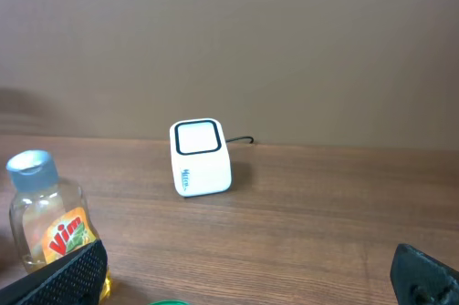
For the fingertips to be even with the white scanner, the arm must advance 14 inches.
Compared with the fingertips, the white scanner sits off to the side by 3 inches to the left.
